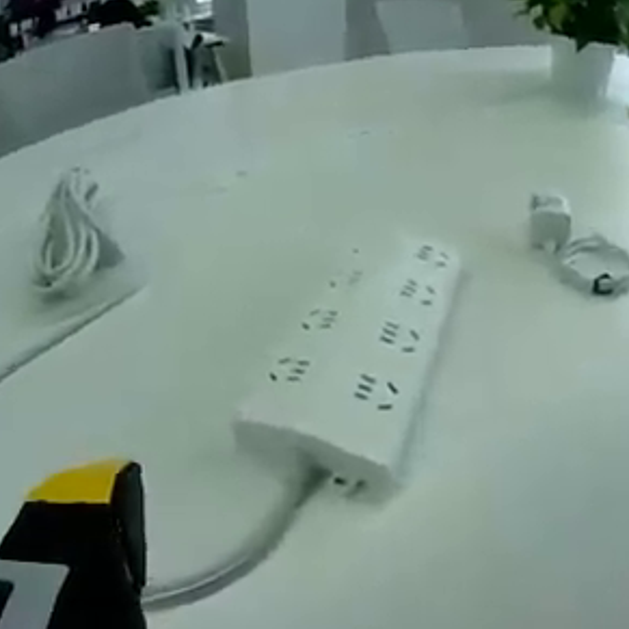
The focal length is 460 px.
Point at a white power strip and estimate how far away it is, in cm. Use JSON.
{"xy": [357, 355], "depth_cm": 25.4}
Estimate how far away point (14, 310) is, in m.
0.325
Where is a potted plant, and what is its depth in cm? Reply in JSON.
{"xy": [593, 5], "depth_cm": 74.8}
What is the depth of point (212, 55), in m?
2.212
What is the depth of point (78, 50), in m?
0.890
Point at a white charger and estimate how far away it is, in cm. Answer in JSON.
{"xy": [550, 221], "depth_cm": 38.1}
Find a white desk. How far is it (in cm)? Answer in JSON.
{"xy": [232, 176], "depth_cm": 54.1}
